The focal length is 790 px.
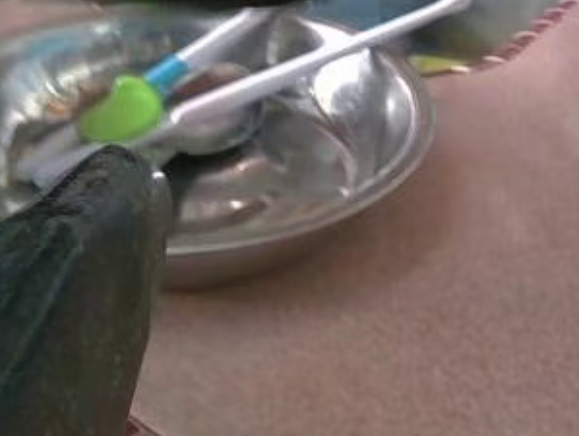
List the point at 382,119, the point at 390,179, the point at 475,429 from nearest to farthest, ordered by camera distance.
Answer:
the point at 475,429 < the point at 390,179 < the point at 382,119

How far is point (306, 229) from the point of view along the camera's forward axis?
0.17 m

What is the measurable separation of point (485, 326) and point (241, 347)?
57mm

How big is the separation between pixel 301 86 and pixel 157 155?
50mm

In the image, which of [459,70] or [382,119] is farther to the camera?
[459,70]

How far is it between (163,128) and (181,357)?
0.08 m

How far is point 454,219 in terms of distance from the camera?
0.716 feet

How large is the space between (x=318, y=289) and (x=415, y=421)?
44 millimetres

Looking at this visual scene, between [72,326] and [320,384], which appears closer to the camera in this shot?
[72,326]

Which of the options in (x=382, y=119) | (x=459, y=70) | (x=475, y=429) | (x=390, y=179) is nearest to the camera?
(x=475, y=429)

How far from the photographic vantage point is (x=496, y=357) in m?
0.18

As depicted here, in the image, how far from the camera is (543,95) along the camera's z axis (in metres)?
0.28

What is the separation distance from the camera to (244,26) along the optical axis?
0.26m

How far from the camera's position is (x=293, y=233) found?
17.1 cm

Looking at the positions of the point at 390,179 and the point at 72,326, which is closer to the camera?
the point at 72,326

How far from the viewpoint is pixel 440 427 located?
6.39 inches

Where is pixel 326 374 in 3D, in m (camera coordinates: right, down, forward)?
(0.008, 0.034, 0.174)

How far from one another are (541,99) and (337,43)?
0.286 ft

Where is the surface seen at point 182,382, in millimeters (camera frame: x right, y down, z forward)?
(-22, 34, 173)

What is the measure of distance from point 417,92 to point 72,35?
0.374 feet

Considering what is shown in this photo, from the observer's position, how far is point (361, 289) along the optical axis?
19.5cm

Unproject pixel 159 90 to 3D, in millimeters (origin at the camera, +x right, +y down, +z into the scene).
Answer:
(-39, -39, 242)

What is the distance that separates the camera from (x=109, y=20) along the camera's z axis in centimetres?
26.4
